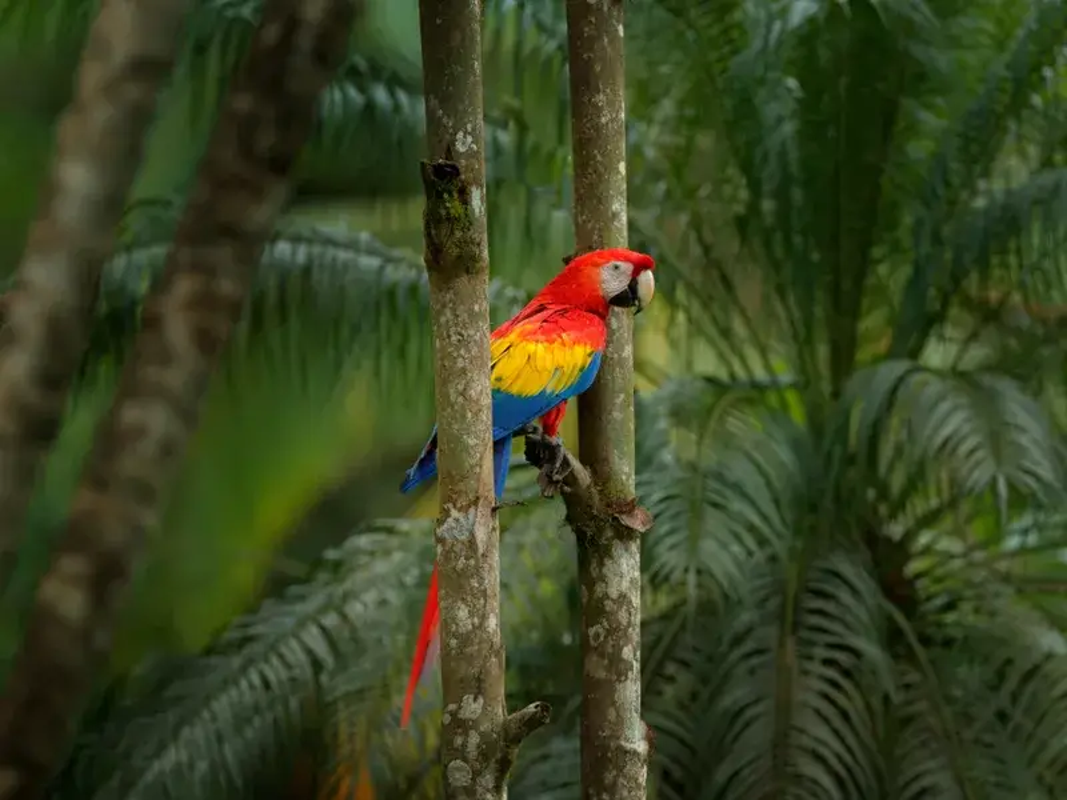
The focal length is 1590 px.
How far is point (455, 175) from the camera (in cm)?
191.8
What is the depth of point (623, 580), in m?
2.352
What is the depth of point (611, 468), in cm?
235.4
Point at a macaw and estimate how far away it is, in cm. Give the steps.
Location: (540, 376)
Endpoints: (400, 724), (612, 248)
Apparent size = √((612 - 400)² + (724 - 248)²) = 521 px
True size ≈ 78.0 cm
Depth = focal length × true size / apparent size = 1590 × 78.0 / 521 = 238.0 cm
